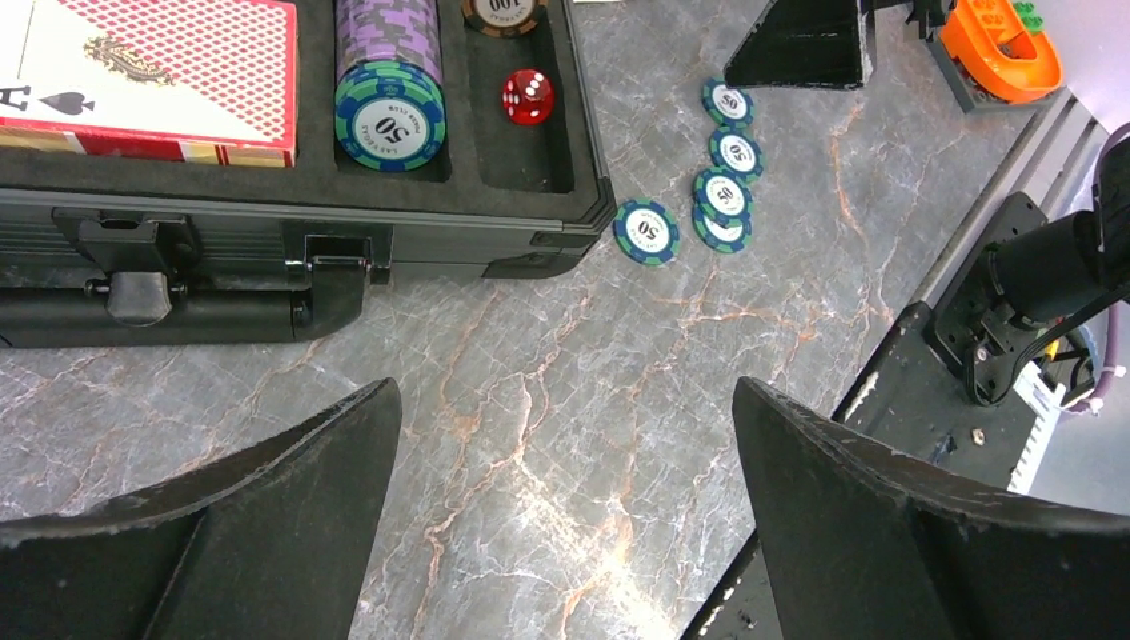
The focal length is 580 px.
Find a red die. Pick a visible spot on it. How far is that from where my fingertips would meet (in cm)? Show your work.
Where the fingertips would meet: at (566, 394), depth ≈ 14.9 cm
Red die: at (528, 90), depth ≈ 25.3 cm
Forward = object depth - fingertip depth = 25.3 - 14.9 = 10.4 cm
Right of the fingertips ≈ -1.8 cm
Down from the fingertips ≈ -12.1 cm
Distance = sqrt(forward^2 + right^2 + down^2) = sqrt(10.4^2 + (-1.8)^2 + (-12.1)^2) = 16.1 cm
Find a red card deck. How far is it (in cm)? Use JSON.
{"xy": [143, 79], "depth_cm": 17.8}
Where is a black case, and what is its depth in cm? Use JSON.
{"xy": [323, 226], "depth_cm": 19.1}
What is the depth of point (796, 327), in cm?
33.9
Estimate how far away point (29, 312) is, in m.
0.187
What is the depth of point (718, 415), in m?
0.300
